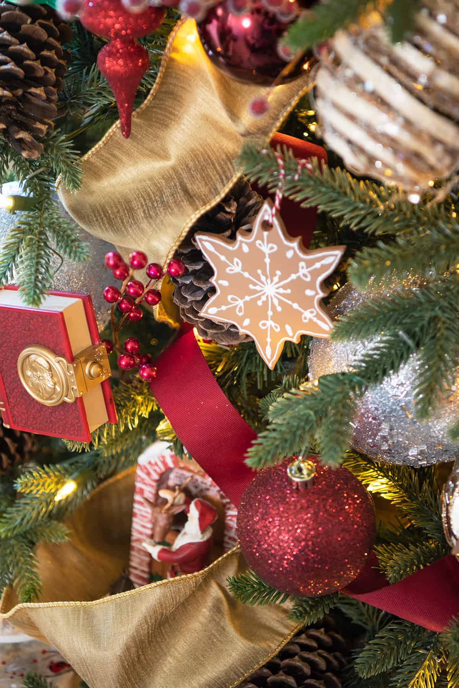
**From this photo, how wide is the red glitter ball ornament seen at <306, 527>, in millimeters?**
That'd be about 78 mm.

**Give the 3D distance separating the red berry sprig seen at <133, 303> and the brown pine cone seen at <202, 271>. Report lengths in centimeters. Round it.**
Estimated: 5 cm.

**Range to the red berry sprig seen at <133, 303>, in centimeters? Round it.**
Roughly 56 cm.

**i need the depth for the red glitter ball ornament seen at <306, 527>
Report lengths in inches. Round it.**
About 19 in.

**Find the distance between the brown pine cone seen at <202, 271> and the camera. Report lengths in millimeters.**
It's roughly 545 mm from the lens.

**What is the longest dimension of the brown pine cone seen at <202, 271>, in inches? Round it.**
I'd guess 4 in.

